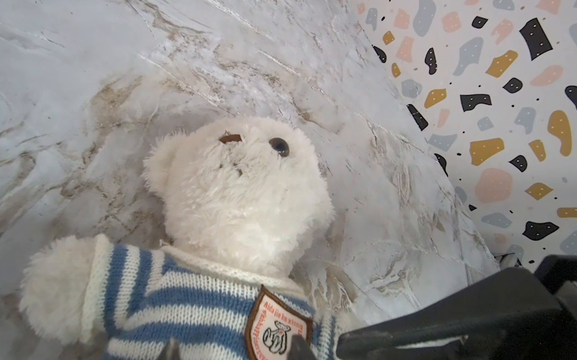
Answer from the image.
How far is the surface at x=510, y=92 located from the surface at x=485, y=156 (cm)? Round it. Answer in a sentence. Taking depth into account, the surface at x=510, y=92 and the surface at x=485, y=156 are 10 cm apart.
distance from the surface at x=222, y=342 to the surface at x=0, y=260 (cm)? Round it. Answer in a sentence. The estimated distance from the surface at x=0, y=260 to the surface at x=222, y=342 is 15 cm.
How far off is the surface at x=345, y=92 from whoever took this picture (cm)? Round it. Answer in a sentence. The depth of the surface at x=345, y=92 is 47 cm.
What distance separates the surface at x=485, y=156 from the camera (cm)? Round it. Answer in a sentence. From the viewpoint of this photo, the surface at x=485, y=156 is 61 cm away.
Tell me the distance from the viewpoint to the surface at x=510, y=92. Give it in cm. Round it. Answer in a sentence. In camera coordinates, the surface at x=510, y=92 has a depth of 57 cm.
